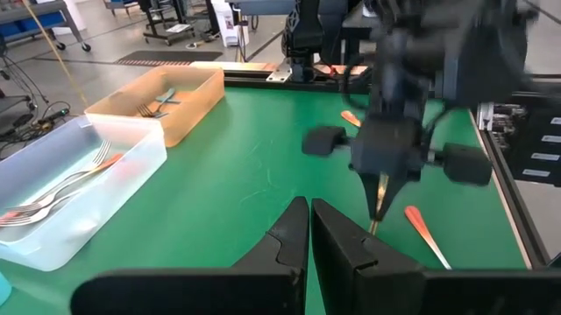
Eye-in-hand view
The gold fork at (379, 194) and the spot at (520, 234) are 16.7 cm apart.
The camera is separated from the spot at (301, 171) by 44.2 cm.
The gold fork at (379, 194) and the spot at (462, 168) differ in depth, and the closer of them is the spot at (462, 168).
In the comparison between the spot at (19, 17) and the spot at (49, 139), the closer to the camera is the spot at (49, 139).
